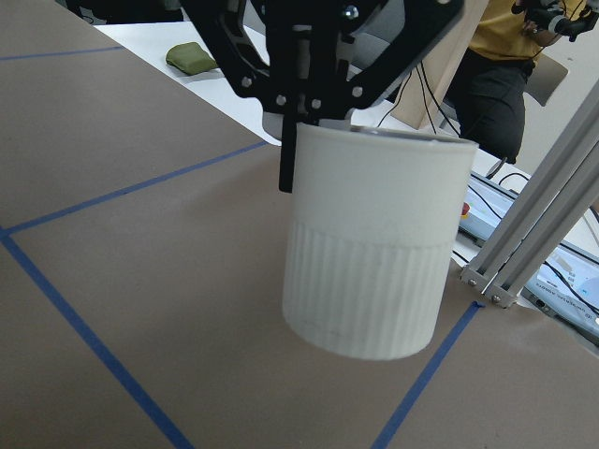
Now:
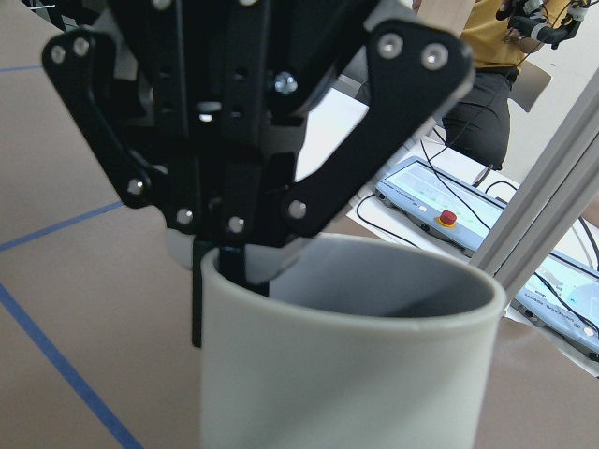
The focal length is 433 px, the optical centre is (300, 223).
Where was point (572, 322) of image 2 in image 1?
[583, 312]
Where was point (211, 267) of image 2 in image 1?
moved
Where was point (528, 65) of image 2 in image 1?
[544, 59]
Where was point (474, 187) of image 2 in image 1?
[488, 179]
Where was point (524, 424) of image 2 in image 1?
[534, 405]
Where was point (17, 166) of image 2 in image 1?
[41, 148]
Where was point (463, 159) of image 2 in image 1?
[477, 151]
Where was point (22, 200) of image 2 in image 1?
[47, 180]
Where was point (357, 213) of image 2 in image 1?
hidden
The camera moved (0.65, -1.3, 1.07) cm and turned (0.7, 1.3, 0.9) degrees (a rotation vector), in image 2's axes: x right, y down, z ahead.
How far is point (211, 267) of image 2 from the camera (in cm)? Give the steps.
Same point in image 1: it moved, so can't triangulate
Depth ≈ 13.0 cm
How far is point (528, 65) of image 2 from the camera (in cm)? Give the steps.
Same point in image 1: (544, 59)
Lens distortion: small
Without the rotation = (544, 59) rotated by (-0.7, -1.3, -0.9) degrees = (528, 63)
Shift in y = 63 − 65 = -2 px, too small to triangulate
Depth ≈ 154.5 cm
